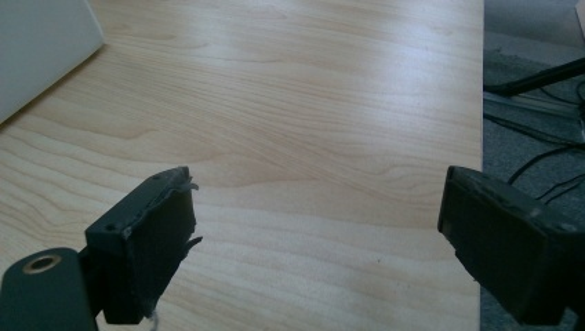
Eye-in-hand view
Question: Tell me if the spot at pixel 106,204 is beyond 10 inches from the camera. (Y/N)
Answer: N

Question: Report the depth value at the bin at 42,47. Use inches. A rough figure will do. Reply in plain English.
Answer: That's 8 inches.

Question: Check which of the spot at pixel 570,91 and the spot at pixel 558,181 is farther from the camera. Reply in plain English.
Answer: It would be the spot at pixel 570,91.

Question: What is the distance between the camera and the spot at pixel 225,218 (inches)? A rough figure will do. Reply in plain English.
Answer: It's roughly 6 inches from the lens.

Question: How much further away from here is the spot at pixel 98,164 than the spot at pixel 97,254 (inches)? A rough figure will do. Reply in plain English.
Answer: Around 5 inches, I think.

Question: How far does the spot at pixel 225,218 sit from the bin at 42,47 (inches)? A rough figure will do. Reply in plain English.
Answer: Roughly 7 inches.

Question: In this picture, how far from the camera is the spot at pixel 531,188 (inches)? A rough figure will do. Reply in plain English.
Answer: Somewhere near 33 inches.

